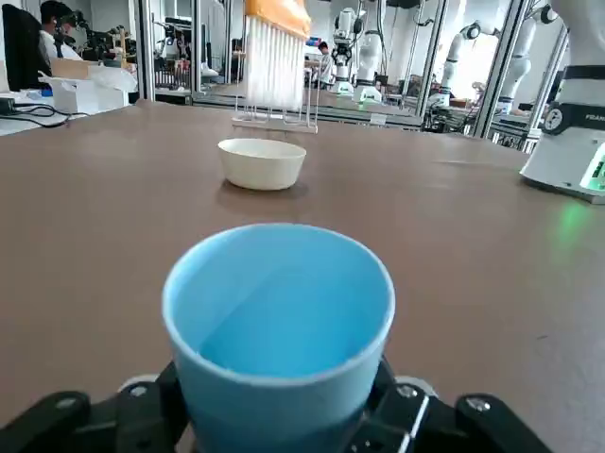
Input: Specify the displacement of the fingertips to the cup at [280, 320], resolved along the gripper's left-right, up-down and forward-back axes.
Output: 0.2 cm to the left, 1.3 cm up and 0.1 cm forward.
